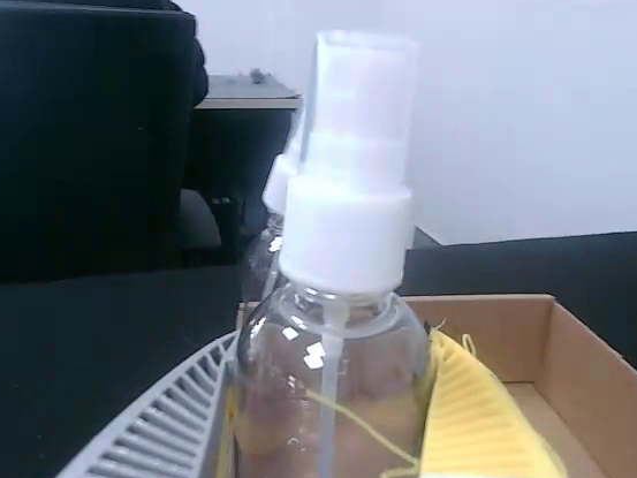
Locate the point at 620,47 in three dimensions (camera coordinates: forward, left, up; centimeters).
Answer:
(73.4, -42.1, 26.6)

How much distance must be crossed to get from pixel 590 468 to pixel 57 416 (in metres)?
0.254

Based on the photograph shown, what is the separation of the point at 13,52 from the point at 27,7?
0.037 meters

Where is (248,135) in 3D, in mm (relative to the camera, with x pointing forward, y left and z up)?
(1556, 209, 307)

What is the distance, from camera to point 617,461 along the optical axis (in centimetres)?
23.2

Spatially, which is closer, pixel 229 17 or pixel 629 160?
pixel 629 160

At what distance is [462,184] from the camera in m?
1.150

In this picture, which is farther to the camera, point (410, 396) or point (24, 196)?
point (24, 196)

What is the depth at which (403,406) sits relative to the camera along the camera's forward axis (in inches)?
3.93

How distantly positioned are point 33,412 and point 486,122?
971 millimetres

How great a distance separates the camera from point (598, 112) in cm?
78.5

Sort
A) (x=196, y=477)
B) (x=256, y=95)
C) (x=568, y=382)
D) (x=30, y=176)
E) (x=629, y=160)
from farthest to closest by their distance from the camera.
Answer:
1. (x=256, y=95)
2. (x=629, y=160)
3. (x=30, y=176)
4. (x=568, y=382)
5. (x=196, y=477)

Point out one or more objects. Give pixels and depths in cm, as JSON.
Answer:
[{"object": "capped bottle", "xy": [332, 401], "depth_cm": 9.6}]

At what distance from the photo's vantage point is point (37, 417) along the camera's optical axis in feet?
0.833

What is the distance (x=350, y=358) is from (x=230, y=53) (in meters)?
1.696

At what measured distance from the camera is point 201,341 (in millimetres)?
322

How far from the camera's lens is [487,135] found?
104.5 centimetres

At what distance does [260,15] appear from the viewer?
1612 millimetres
